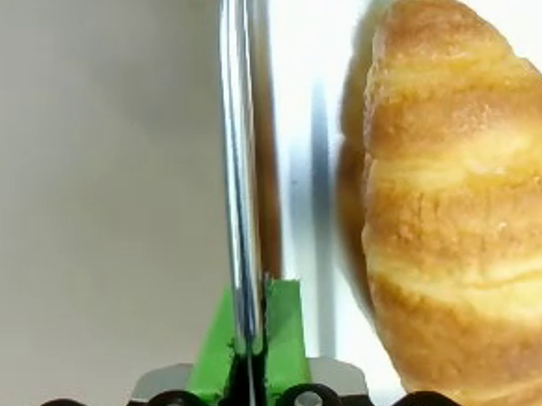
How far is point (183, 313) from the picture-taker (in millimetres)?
316

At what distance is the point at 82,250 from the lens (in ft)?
0.998

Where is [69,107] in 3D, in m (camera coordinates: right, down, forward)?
(-0.089, -0.042, 0.288)

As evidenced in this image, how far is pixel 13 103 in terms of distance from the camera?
0.285 meters

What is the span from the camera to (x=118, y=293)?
31.1 centimetres

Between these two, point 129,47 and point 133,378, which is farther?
point 133,378

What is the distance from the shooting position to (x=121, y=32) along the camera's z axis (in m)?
0.283

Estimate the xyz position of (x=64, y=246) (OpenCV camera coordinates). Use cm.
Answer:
(-9.5, 2.1, 30.3)

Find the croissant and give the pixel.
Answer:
(481, 203)

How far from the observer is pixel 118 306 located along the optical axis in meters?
0.313

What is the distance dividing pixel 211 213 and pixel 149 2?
0.098 metres

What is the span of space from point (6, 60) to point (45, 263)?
3.76 inches

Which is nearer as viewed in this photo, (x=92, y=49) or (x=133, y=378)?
(x=92, y=49)

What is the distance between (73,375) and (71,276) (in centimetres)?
5.3

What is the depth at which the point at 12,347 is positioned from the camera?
312 mm

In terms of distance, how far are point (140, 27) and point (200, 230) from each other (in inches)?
3.76

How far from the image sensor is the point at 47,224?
29.9cm
